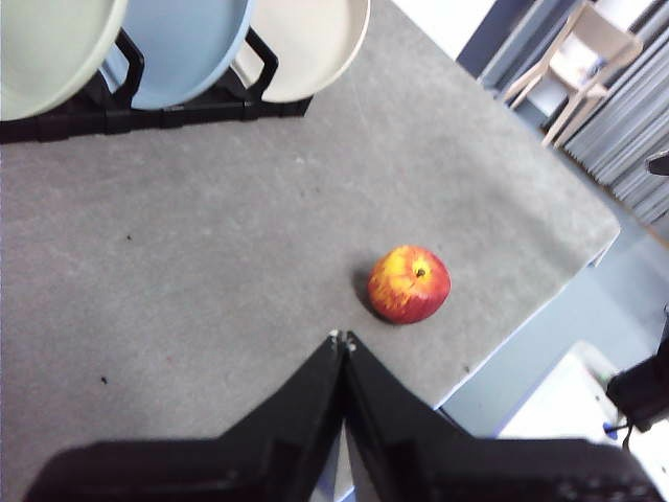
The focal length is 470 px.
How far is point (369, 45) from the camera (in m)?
0.86
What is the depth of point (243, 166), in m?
0.50
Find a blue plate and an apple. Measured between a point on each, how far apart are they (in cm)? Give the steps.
Blue plate: pixel (189, 41), depth ≈ 43.0 cm
Apple: pixel (410, 279), depth ≈ 42.1 cm
Offset across the image ≈ 29.2 cm
Depth offset = 43.0 - 42.1 = 0.9 cm
Straight-line distance = √(offset across the image² + depth offset²) = √(29.2² + 0.9²) = 29.2 cm
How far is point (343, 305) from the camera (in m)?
0.45
